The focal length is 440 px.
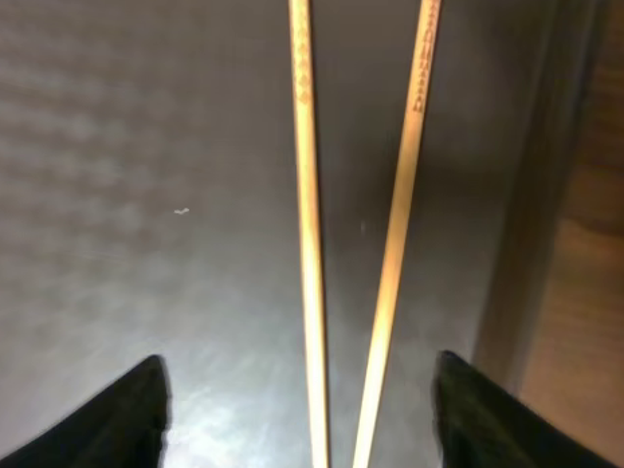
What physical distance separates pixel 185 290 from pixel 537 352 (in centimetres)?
14.6

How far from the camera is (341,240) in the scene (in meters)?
0.182

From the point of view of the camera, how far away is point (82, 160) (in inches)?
7.54

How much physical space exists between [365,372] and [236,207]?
0.087 metres

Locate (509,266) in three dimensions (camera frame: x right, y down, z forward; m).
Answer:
(0.079, 0.013, 0.177)

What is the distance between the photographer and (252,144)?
0.187 m

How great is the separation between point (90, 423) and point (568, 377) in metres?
0.177

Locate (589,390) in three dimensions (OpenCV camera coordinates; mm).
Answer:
(110, 62, 175)

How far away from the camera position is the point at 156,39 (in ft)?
0.631

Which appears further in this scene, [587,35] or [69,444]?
[587,35]

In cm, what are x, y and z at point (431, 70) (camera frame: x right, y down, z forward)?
(5.0, -6.8, 18.2)

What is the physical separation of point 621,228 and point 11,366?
0.266 metres

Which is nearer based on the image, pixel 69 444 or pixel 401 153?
pixel 69 444

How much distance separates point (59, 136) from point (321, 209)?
124 mm

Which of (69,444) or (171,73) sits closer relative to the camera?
(69,444)

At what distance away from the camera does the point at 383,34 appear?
18.4 cm

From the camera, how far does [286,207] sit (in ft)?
0.603

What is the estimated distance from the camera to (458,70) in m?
0.182

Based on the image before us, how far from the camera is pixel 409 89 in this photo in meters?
0.181

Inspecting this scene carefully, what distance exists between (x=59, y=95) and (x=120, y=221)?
0.066m

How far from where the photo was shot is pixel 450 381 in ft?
0.278
